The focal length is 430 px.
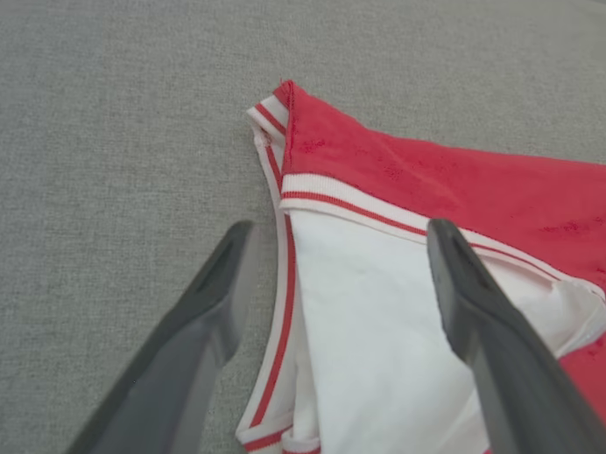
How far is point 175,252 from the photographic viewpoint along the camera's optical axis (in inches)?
7.14

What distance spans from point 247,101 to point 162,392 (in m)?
0.181

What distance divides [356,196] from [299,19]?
0.454 ft

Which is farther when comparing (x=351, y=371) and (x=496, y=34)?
(x=496, y=34)

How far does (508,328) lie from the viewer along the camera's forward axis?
75 millimetres

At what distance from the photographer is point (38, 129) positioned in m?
0.192

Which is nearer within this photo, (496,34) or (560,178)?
(560,178)

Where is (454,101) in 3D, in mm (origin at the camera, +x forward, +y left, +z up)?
(263, -97, 80)

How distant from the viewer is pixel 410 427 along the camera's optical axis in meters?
0.163

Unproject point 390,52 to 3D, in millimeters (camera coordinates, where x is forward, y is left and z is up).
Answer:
(272, -57, 115)

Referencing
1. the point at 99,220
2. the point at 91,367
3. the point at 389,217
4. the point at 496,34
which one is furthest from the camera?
the point at 496,34

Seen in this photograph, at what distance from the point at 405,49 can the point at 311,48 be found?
0.067m

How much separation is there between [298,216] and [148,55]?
12.2cm

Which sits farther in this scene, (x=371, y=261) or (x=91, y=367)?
(x=371, y=261)

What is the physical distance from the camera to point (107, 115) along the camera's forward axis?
0.202 m

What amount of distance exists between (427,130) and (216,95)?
0.397 ft

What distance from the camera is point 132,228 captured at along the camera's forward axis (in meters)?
0.182

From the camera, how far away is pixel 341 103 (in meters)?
0.238

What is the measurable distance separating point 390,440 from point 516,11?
35.9 centimetres

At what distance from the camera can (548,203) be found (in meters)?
0.233

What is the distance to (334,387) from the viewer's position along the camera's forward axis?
0.164 m

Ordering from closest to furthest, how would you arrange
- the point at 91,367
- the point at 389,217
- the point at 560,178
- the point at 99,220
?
the point at 91,367 < the point at 99,220 < the point at 389,217 < the point at 560,178

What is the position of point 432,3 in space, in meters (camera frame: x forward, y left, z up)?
(0.319, -0.101, 0.175)
